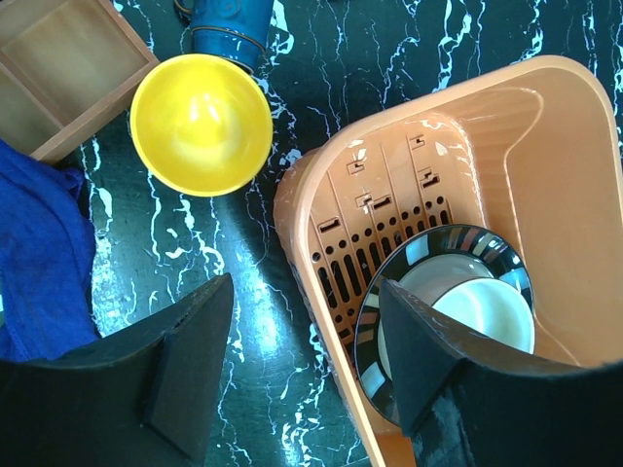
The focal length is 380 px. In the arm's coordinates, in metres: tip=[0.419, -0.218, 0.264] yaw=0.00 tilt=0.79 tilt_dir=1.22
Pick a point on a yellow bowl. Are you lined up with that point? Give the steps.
Yellow bowl: pixel (200, 114)
Where the gripper would land, going straight down: (227, 222)
Gap right in the picture ≈ -0.027 m
Gap up in the picture ≈ 0.099 m
Picture right, in the arm's axes = (cos(yaw), sin(yaw)) = (cos(0.00), sin(0.00)) = (1.000, 0.000)
Picture up, in the arm's axes = (-sin(yaw), cos(yaw)) = (0.000, 1.000)
Move = gap right · picture right + gap up · picture up = -0.027 · (1.000, 0.000) + 0.099 · (0.000, 1.000) = (-0.027, 0.099) m
New position = tip + move = (0.419, -0.218) + (-0.027, 0.099) = (0.392, -0.119) m
Length of the move = √((-0.027)² + 0.099²) = 0.103 m
Lined up (within 0.02 m)? 0.103 ≥ 0.02, so no
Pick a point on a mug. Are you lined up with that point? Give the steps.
Mug: pixel (228, 28)
Where the gripper would land, going straight down: (227, 222)
Gap right in the picture ≈ -0.007 m
Gap up in the picture ≈ 0.160 m
Picture right, in the arm's axes = (cos(yaw), sin(yaw)) = (cos(0.00), sin(0.00)) = (1.000, 0.000)
Picture up, in the arm's axes = (-sin(yaw), cos(yaw)) = (0.000, 1.000)
Move = gap right · picture right + gap up · picture up = -0.007 · (1.000, 0.000) + 0.160 · (0.000, 1.000) = (-0.007, 0.160) m
New position = tip + move = (0.419, -0.218) + (-0.007, 0.160) = (0.412, -0.058) m
Length of the move = √((-0.007)² + 0.160²) = 0.160 m
Lined up (within 0.02 m)? 0.160 ≥ 0.02, so no
